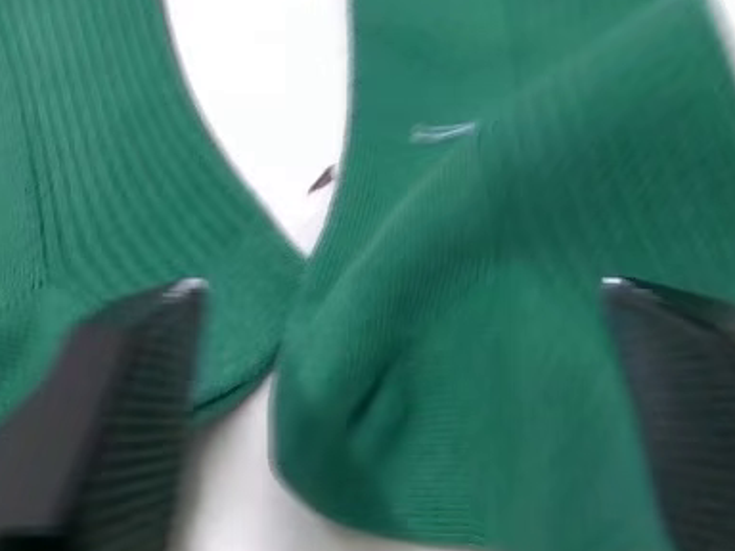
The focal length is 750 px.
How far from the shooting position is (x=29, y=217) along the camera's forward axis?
0.520ft

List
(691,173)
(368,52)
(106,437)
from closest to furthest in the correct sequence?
(106,437) < (691,173) < (368,52)

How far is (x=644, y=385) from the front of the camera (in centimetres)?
9.5

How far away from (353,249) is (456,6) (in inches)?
2.63

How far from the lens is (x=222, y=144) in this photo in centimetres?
17.0

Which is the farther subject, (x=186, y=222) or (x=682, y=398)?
(x=186, y=222)

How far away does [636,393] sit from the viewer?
98 mm

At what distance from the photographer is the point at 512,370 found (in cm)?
13.9

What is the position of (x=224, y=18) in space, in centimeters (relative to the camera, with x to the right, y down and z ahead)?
(-3.6, -6.5, 18.5)

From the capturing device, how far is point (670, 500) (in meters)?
0.09

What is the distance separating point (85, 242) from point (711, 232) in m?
0.12

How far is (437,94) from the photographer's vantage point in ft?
0.54

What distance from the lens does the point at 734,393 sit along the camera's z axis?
74 millimetres

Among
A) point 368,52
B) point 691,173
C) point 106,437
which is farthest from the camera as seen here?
point 368,52

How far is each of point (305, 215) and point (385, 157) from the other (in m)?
0.02

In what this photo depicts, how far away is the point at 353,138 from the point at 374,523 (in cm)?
7.9

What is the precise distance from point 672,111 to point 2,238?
0.13 m

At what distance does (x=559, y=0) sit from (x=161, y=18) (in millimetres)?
97

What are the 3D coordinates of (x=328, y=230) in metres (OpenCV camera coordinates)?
(-0.008, -0.009, 0.154)

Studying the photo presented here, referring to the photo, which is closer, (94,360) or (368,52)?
(94,360)

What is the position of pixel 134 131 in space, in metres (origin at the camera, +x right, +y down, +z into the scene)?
(-0.053, -0.033, 0.167)

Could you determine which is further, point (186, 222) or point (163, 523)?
point (186, 222)

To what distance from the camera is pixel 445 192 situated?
14.9 cm
